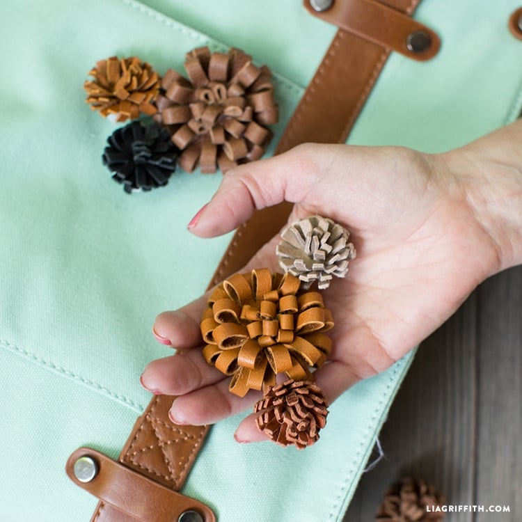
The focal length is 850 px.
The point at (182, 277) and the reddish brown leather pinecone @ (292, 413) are 0.106 meters apart.
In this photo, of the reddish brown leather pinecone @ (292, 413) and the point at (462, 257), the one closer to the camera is the reddish brown leather pinecone @ (292, 413).
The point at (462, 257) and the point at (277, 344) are 0.108 meters apart.
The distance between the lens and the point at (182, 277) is 0.430 meters.
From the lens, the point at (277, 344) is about 0.376 meters away.
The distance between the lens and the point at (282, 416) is 0.358 meters.
